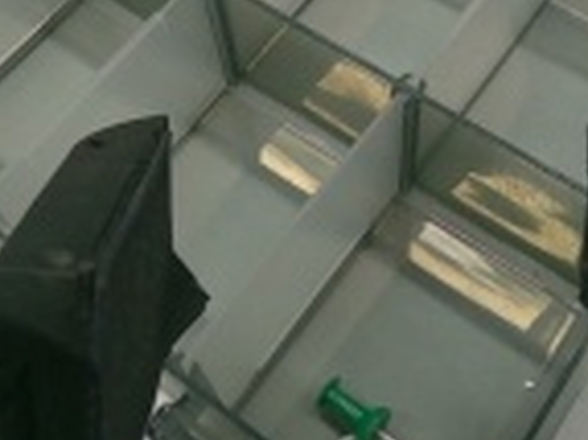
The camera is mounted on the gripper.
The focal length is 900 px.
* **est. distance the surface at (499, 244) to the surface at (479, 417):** 0.04 metres
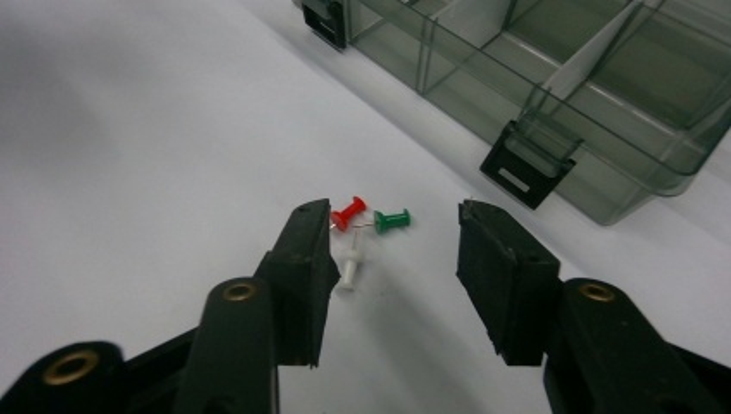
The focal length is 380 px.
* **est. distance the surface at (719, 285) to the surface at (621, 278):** 0.03 metres
